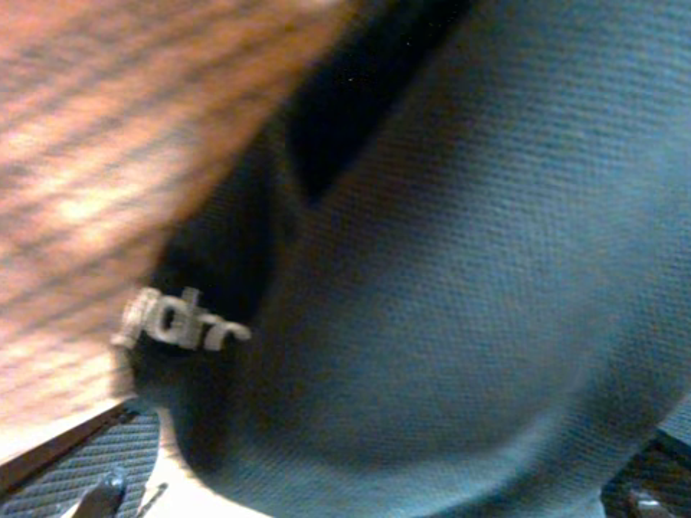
Q: Left or right: where is the dark fabric located at (x=542, y=292) relative to the jaws?
A: right
Q: How much up or down, in gripper terms, separates the jaws' aim from the dark fabric located at (x=542, y=292) (cm)? Roughly is fine. Number only. Count up as positive.
A: 4
Q: Compute the depth of the dark fabric located at (x=542, y=292) in camera coordinates. Give it in cm. Roughly is fine. Number only.
A: 7
